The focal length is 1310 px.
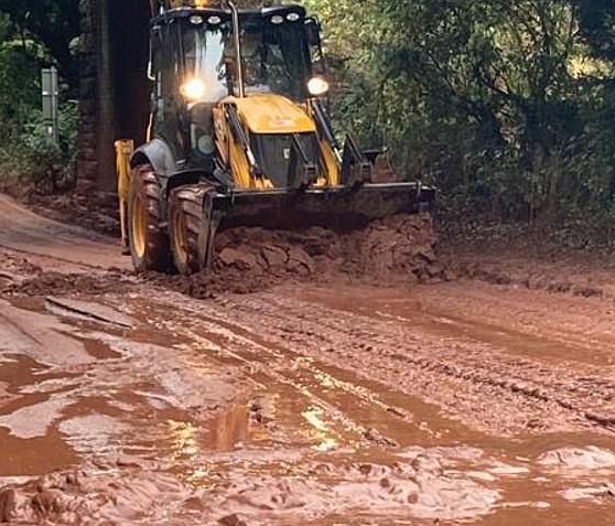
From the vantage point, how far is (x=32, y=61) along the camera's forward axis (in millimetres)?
32243

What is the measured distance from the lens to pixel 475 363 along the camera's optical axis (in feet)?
31.9

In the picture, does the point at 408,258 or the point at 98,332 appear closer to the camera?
the point at 98,332

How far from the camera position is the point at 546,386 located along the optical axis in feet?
29.1

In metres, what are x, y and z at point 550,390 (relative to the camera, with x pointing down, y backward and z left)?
(0.85, -8.73, -1.62)

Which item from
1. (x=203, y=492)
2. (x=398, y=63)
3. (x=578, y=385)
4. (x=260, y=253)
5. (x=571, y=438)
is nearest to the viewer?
(x=203, y=492)

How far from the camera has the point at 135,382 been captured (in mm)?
9234

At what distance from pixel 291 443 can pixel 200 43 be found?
8.40 m

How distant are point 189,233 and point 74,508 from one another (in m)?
8.24

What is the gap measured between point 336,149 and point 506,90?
495 cm

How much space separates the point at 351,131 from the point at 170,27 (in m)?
5.56

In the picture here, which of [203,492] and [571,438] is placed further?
[571,438]

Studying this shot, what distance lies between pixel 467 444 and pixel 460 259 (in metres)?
8.56

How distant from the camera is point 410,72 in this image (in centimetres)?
1890

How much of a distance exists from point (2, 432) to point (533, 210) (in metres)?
11.1

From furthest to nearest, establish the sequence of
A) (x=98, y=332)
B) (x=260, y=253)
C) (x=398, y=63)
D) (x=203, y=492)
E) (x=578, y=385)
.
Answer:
1. (x=398, y=63)
2. (x=260, y=253)
3. (x=98, y=332)
4. (x=578, y=385)
5. (x=203, y=492)

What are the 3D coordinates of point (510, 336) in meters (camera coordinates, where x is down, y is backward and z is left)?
(0.62, -10.97, -1.71)

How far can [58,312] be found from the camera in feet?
41.3

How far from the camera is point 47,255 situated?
18.4 meters

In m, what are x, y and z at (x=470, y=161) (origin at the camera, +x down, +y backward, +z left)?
(-1.44, -18.66, -2.32)

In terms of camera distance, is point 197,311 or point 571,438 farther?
point 197,311

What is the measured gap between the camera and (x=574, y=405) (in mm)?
8278

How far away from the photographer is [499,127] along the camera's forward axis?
18716 millimetres
